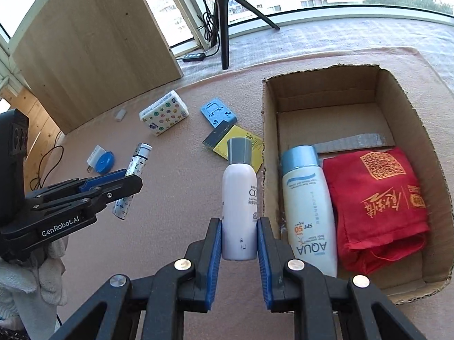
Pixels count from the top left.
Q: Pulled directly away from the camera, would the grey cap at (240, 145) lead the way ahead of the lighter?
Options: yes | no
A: no
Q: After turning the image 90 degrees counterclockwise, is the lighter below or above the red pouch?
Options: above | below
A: below
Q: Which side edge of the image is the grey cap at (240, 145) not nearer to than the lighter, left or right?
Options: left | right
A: left
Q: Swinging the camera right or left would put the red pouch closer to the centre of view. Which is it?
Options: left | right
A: right
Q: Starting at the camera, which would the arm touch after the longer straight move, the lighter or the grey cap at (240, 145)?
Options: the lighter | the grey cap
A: the lighter
